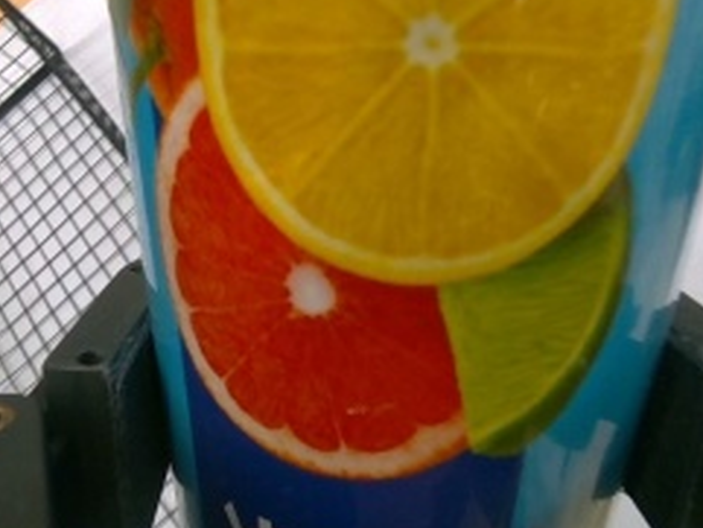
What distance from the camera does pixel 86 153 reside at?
36.5 centimetres

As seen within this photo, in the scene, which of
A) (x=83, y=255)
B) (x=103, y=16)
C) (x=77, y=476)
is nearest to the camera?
(x=77, y=476)

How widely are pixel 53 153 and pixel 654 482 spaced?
0.373 metres

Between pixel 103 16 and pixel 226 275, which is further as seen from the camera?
pixel 103 16

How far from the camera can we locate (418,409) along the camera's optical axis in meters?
0.060

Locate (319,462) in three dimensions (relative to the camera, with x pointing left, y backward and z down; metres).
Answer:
(0.003, -0.064, 0.020)

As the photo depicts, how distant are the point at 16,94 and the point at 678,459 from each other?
41.8 cm

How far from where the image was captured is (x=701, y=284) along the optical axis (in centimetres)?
28.5

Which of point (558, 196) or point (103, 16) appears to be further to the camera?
point (103, 16)

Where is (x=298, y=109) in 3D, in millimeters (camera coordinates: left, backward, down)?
(4, -50, -12)

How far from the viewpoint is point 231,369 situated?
2.47 inches

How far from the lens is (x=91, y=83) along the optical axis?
0.377 meters

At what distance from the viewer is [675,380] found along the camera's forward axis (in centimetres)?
7.6

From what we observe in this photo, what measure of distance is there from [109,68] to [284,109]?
0.372 metres

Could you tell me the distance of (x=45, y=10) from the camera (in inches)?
15.71

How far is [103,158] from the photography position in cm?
36.2

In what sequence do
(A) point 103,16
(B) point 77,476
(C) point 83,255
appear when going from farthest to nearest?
(A) point 103,16, (C) point 83,255, (B) point 77,476

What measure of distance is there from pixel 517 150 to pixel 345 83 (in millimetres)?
15

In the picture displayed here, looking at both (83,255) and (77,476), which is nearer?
(77,476)

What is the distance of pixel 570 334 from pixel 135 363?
0.048 m

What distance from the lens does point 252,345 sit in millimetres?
61

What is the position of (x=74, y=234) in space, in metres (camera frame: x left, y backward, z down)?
(0.159, -0.353, -0.017)
